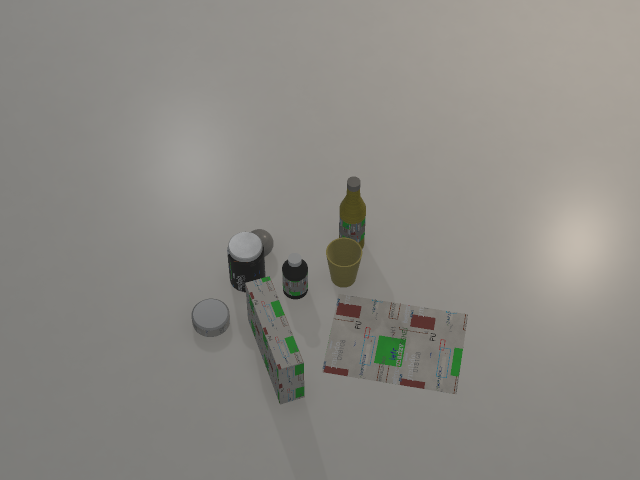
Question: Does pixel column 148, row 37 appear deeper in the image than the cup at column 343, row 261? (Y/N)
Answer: Y

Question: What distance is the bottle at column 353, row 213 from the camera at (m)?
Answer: Its depth is about 2.94 meters.

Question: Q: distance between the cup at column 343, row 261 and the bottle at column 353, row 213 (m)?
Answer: I get 0.13 meters.

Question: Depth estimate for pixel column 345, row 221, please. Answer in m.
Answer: Roughly 2.96 meters from the viewpoint.

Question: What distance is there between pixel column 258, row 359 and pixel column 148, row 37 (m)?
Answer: Just about 1.04 meters.

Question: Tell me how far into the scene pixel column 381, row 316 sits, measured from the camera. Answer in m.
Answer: Close to 2.95 meters.

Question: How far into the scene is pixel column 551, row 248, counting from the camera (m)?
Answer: About 3.07 meters.

